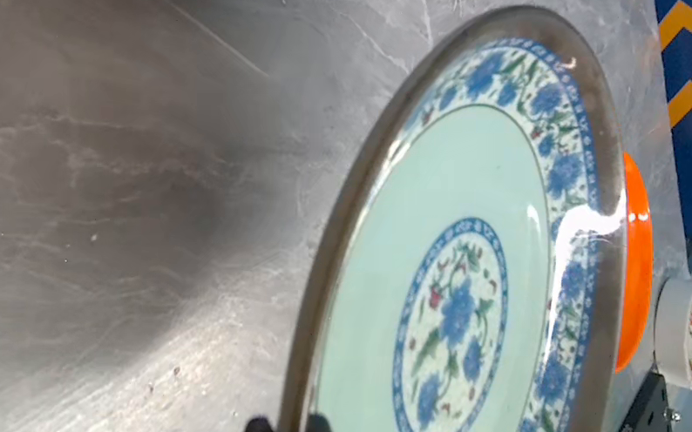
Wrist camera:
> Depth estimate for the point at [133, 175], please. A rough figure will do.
19 centimeters
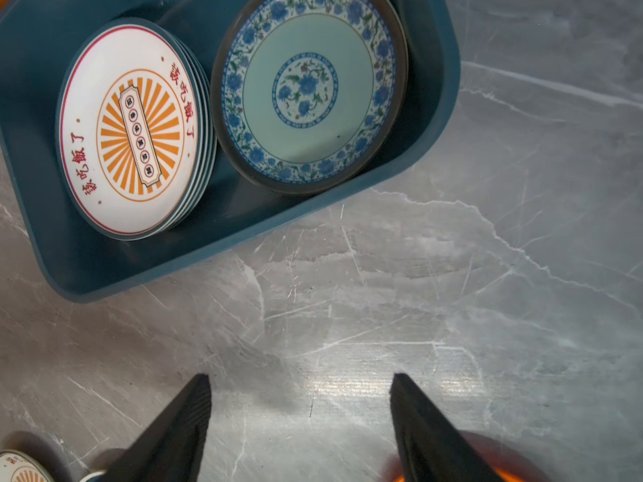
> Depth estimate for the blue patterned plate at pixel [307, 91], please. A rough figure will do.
21 centimeters
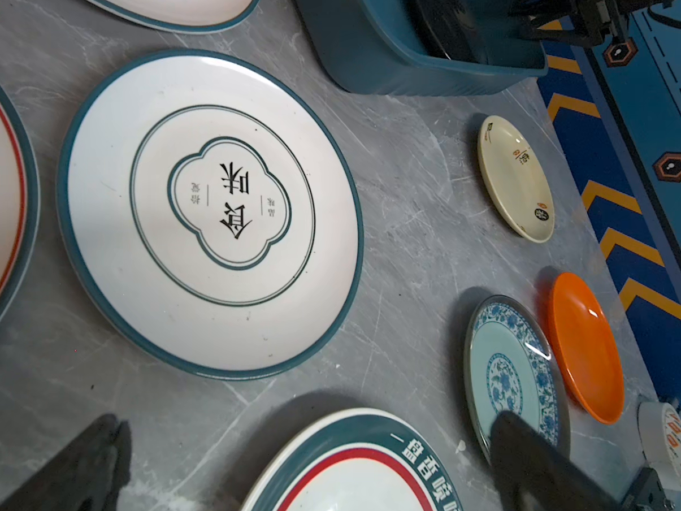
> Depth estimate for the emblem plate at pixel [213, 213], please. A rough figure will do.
22 centimeters
